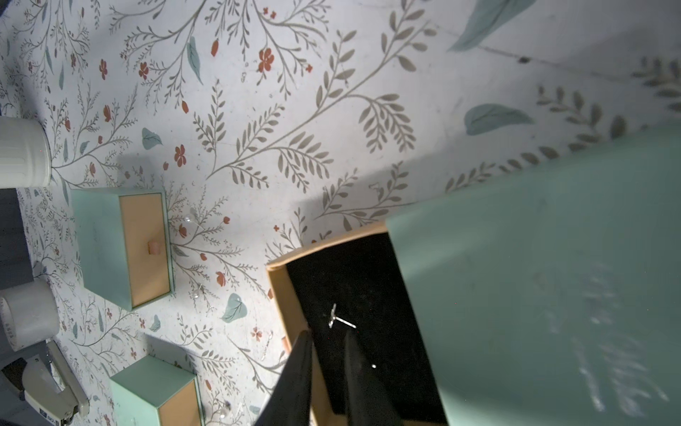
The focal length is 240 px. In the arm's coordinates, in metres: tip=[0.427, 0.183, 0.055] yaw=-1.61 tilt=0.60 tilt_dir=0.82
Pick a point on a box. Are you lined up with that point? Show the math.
Box: at (121, 216)
Going straight down, the gripper lands at: (355, 315)
Error right in the picture ≈ -0.189 m
Error up in the picture ≈ 0.036 m
Picture right, in the arm's axes = (cos(yaw), sin(yaw)) = (cos(-1.61), sin(-1.61)) = (-0.039, -0.999)
Picture up, in the arm's axes = (-sin(yaw), cos(yaw)) = (0.999, -0.039)
Move = error right · picture right + error up · picture up = -0.189 · (-0.039, -0.999) + 0.036 · (0.999, -0.039) = (0.043, 0.187) m
Goal = tip + move = (0.427, 0.183) + (0.043, 0.187) = (0.470, 0.370) m
Length of the move = √(0.043² + 0.187²) = 0.192 m
Lined up (within 0.02 m)? 0.192 ≥ 0.02, so no
